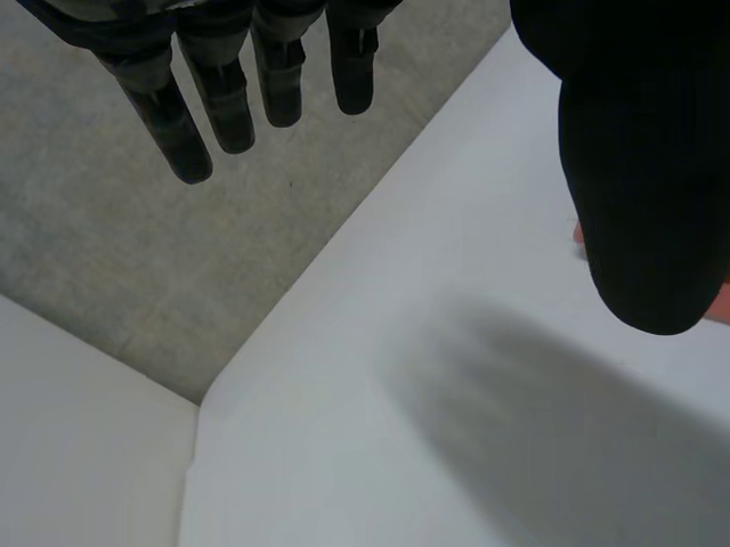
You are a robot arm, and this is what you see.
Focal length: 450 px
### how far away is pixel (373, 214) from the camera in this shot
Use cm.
Around 60.8 centimetres

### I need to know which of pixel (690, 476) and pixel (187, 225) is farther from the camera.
Pixel (187, 225)

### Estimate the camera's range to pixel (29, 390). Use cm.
Around 48.3 centimetres

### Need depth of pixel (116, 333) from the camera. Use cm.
Around 64.4 centimetres

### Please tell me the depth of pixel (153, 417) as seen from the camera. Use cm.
Around 58.4 centimetres

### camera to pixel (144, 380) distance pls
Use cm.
Around 64.3 centimetres

